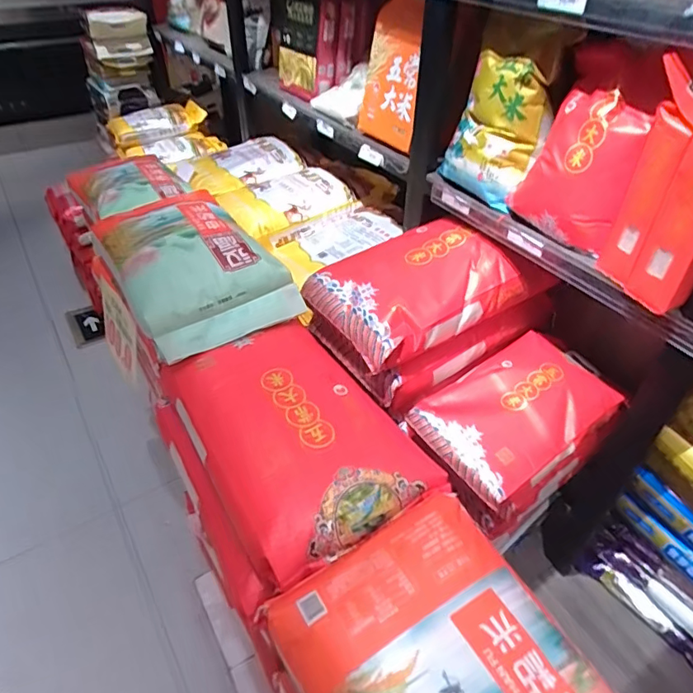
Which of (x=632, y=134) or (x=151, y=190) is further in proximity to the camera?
(x=151, y=190)

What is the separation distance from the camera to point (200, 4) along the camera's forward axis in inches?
67.85

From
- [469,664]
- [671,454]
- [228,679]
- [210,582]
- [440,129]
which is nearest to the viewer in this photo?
[469,664]

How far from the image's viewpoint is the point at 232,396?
1082mm

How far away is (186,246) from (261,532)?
0.71 metres

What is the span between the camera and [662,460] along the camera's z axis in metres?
1.10

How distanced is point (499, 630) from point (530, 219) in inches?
30.51

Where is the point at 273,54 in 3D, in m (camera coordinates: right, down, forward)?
(-0.238, -0.955, 1.669)

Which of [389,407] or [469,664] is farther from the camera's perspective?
[389,407]

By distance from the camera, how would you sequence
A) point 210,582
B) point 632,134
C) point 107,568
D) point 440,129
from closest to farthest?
1. point 632,134
2. point 440,129
3. point 210,582
4. point 107,568

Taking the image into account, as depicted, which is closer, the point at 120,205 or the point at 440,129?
the point at 440,129

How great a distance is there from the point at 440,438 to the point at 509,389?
20.0cm

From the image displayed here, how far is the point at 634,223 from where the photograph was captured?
89.2cm

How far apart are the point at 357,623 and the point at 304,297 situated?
31.27 inches

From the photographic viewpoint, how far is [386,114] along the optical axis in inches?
53.49

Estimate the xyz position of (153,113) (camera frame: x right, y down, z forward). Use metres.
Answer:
(-0.859, -1.039, 2.278)

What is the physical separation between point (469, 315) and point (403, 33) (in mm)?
664

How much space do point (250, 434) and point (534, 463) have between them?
0.60 m

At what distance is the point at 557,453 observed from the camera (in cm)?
109.9

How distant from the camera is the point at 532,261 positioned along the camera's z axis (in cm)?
114.9

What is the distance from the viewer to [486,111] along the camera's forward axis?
3.579 feet

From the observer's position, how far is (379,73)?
50.59 inches

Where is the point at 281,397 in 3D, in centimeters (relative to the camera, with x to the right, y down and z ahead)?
(-13.2, 10.3, 104.1)
